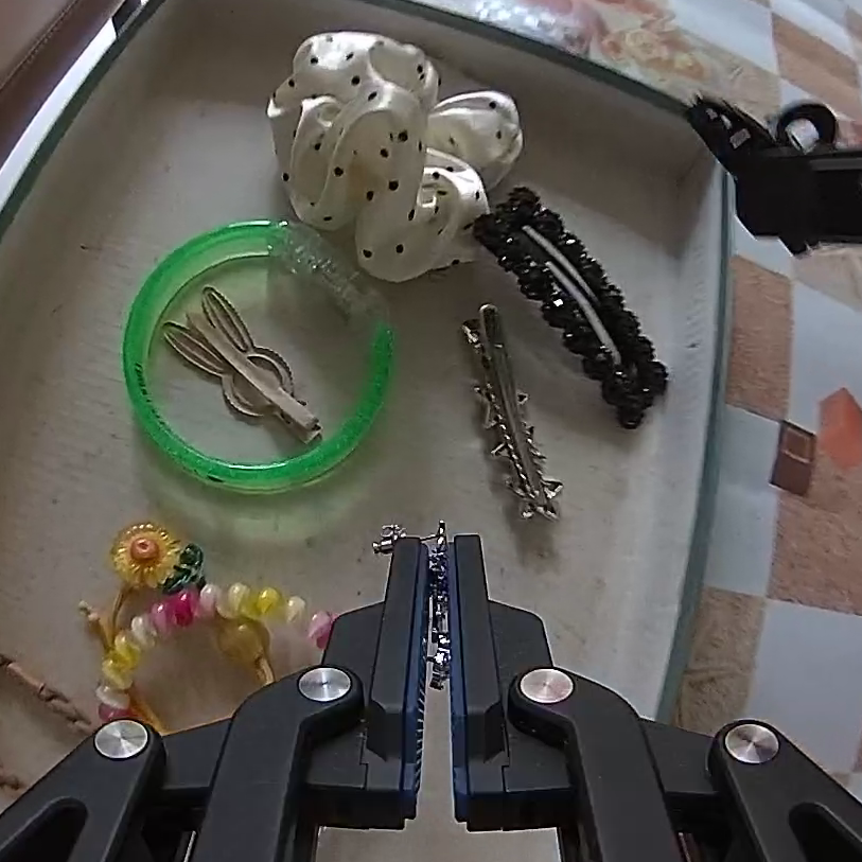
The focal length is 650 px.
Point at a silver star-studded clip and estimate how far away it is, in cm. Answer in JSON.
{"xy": [510, 422], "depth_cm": 18.9}
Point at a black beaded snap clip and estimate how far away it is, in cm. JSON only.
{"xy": [577, 300], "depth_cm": 19.0}
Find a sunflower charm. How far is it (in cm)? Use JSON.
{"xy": [145, 553], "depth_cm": 15.3}
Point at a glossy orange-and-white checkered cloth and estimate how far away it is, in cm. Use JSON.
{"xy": [858, 406], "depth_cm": 22.8}
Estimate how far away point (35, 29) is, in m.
0.35
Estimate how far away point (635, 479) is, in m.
0.20
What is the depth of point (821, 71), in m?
0.29
